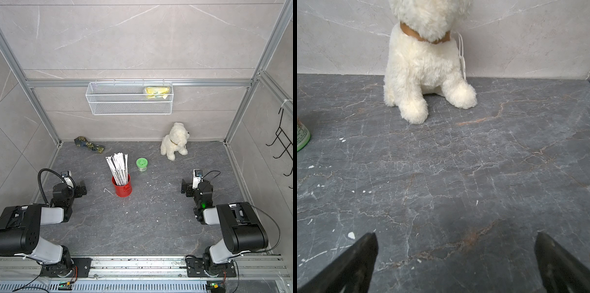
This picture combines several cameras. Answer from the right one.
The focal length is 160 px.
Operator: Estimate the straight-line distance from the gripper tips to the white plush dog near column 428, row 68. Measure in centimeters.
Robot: 22.2 cm.
